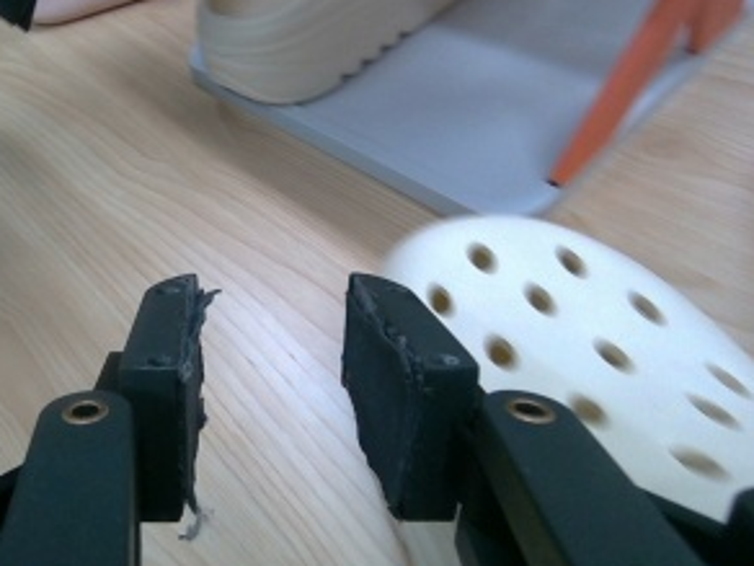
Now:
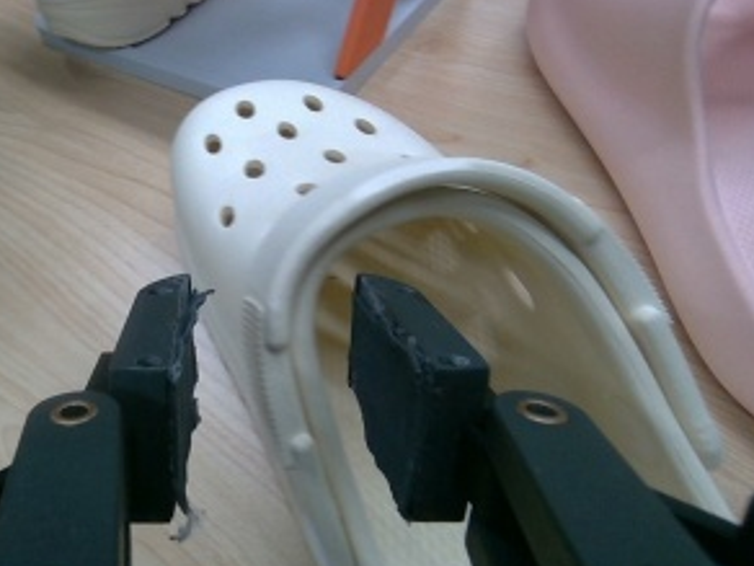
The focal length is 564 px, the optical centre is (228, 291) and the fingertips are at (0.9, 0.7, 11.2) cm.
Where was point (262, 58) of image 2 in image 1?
[453, 141]
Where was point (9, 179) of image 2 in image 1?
[150, 242]
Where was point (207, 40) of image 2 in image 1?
[386, 106]
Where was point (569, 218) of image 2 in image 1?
out of view
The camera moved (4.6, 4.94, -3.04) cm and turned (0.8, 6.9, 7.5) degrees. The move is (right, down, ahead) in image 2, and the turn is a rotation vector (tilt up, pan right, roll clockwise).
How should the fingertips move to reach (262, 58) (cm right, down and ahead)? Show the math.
Same point in image 1: (453, 141)
Lens distortion: small
Without the rotation = (453, 141) rotated by (-0.8, -6.9, -7.5) degrees = (357, 132)
Disparity in x = 357 - 262 = 95 px
Pixels from centre = 357 - 228 = 129 px
Depth = (focal length * move right - pixels from centre * move ahead) / disparity = (564 * 4.6 - 129 * (-3.04)) / 95 = (2594.4 - (-392.16)) / 95 = 2986.56 / 95 = 31.4 cm
Right of the camera = (x - centre x) * depth / focal length = (262 - 228) * 31.4 / 564 = 1.9 cm
Down from the camera = (y - centre y) * depth / focal length = (58 - 291) * 31.4 / 564 = -13.0 cm
From the fingertips = (right, down, depth) - fingertips = (1.9, -13.0, 31.4) - (0.9, 0.7, 11.2) = (1.0, -13.7, 20.2) cm
If I closed now, would that point be between the fingertips? no
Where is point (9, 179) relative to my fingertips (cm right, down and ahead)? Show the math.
Same point in image 1: (150, 242)
Lens distortion: small
Without the rotation = (150, 242) rotated by (-0.8, -6.9, -7.5) degrees = (74, 264)
Disparity in y = 264 - 179 = 85 px
Pixels from centre = 264 - 291 = -27 px
Depth = (focal length * move down - pixels from centre * move ahead) / disparity = (564 * 4.94 - (-27) * (-3.04)) / 85 = (2786.16 - 82.08) / 85 = 2704.08 / 85 = 31.8 cm
Right of the camera = (x - centre x) * depth / focal length = (9 - 228) * 31.8 / 564 = -12.3 cm
Down from the camera = (y - centre y) * depth / focal length = (179 - 291) * 31.8 / 564 = -6.3 cm
From the fingertips = (right, down, depth) - fingertips = (-12.3, -6.3, 31.8) - (0.9, 0.7, 11.2) = (-13.2, -7.0, 20.6) cm
If I closed now, would that point be between the fingertips? no
